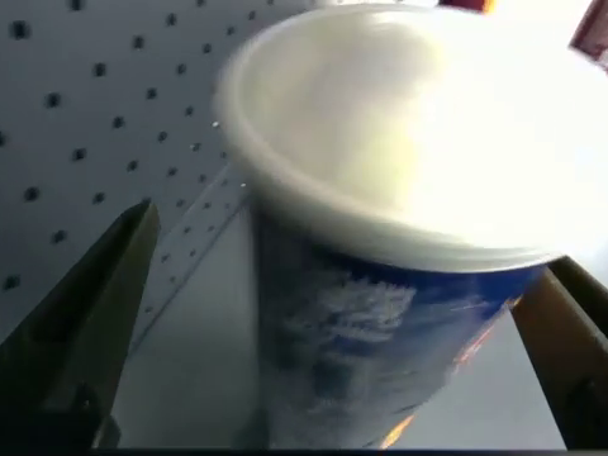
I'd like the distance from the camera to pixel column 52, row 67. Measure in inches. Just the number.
5.8
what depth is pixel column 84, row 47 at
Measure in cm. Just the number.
15.6
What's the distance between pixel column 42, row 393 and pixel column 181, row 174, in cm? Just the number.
19.3
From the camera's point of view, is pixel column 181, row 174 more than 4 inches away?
Yes
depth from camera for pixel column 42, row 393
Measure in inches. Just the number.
2.6
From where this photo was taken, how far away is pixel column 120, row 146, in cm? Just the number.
19.3
